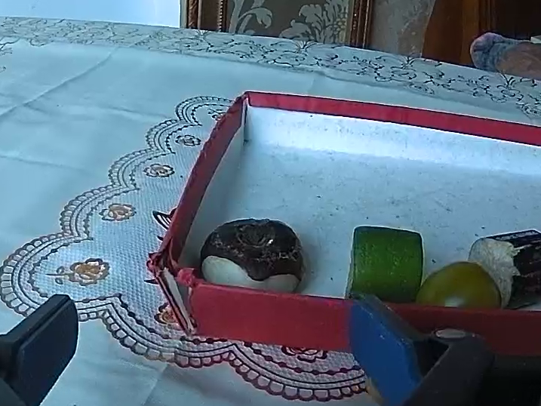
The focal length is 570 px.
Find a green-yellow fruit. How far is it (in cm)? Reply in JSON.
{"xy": [459, 286], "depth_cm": 19.9}
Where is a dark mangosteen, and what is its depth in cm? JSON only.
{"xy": [255, 252], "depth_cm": 22.3}
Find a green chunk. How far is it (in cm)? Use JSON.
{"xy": [387, 263], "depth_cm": 21.5}
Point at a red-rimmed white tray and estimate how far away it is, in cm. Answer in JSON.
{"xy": [439, 318], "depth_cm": 18.5}
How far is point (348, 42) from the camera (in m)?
1.09
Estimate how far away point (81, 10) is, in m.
0.89
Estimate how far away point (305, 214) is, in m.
0.30
